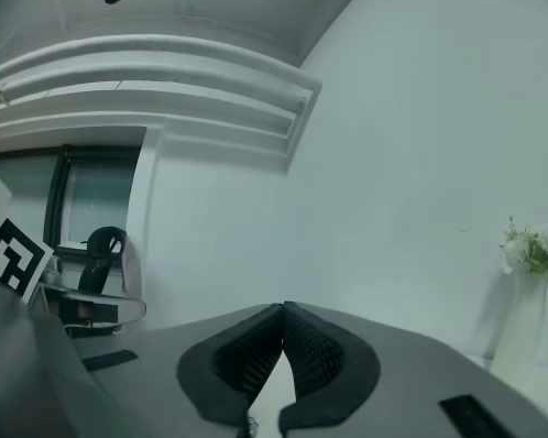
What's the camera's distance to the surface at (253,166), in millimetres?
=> Roughly 1190mm from the viewpoint.
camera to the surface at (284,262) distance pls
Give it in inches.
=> Close to 45.2in.
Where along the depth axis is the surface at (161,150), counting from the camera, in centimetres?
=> Maybe 96.3cm.
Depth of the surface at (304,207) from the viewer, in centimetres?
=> It's roughly 98.6cm from the lens.
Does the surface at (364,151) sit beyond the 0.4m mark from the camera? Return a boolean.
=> True
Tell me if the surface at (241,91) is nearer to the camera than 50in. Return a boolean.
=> True
